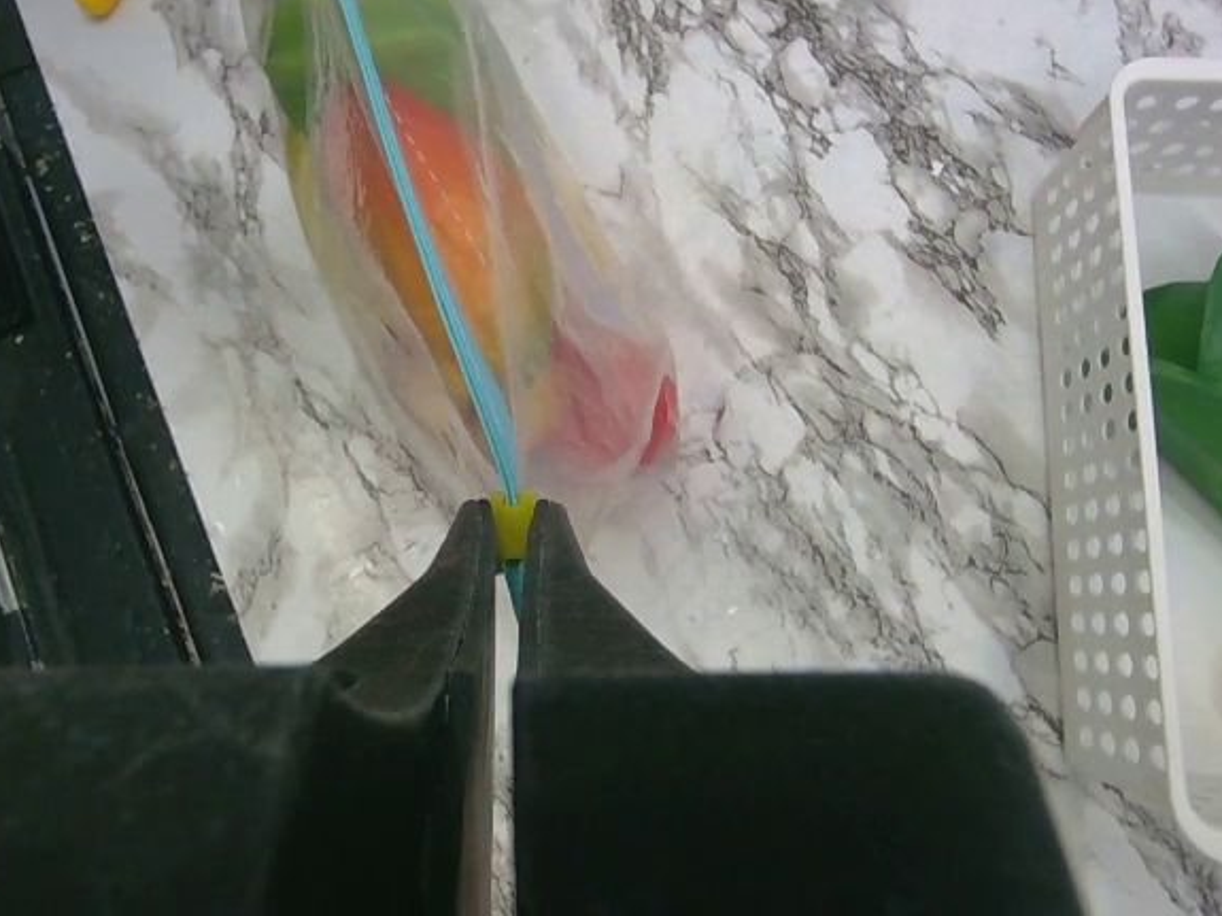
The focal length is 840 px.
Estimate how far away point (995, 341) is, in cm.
39.2
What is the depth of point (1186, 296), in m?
0.338
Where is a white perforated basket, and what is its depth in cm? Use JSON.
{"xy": [1125, 177], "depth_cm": 31.9}
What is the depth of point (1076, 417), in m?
0.350
